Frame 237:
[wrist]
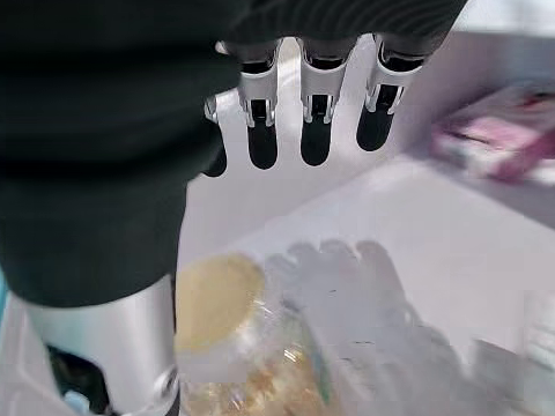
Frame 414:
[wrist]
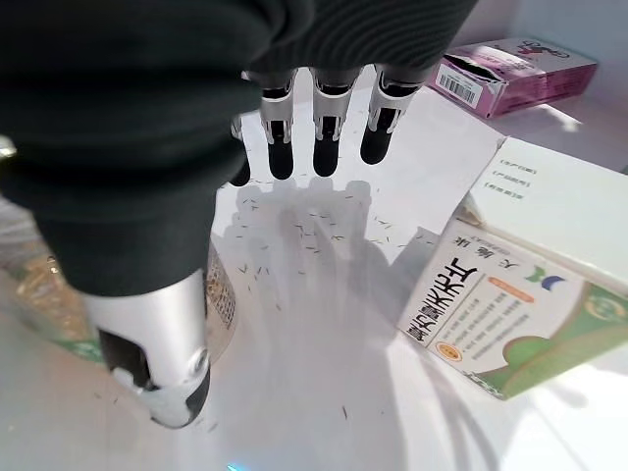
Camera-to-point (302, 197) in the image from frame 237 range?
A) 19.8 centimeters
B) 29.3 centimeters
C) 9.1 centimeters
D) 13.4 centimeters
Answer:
B) 29.3 centimeters
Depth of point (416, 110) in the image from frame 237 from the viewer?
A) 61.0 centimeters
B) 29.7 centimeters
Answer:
B) 29.7 centimeters
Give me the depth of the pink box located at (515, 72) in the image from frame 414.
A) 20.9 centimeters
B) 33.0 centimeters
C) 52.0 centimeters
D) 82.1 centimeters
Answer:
A) 20.9 centimeters
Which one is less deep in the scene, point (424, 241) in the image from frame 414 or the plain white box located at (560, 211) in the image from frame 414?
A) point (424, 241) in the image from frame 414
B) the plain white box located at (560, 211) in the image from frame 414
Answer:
B) the plain white box located at (560, 211) in the image from frame 414
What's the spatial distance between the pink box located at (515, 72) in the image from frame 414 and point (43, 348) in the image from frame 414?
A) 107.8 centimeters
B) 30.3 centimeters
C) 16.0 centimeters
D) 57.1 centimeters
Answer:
B) 30.3 centimeters
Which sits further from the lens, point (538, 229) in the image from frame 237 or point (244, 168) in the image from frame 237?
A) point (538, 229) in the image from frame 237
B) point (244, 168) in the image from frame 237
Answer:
B) point (244, 168) in the image from frame 237
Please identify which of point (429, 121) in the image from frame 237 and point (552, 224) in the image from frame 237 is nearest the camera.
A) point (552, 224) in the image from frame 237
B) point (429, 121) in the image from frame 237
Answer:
A) point (552, 224) in the image from frame 237
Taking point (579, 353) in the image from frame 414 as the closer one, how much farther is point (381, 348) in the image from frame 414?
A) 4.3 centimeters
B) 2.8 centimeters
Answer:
A) 4.3 centimeters
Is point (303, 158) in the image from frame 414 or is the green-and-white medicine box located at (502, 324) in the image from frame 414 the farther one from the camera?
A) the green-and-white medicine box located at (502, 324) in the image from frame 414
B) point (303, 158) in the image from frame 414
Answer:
B) point (303, 158) in the image from frame 414
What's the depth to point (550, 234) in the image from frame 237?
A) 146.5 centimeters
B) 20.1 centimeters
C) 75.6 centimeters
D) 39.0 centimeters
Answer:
B) 20.1 centimeters
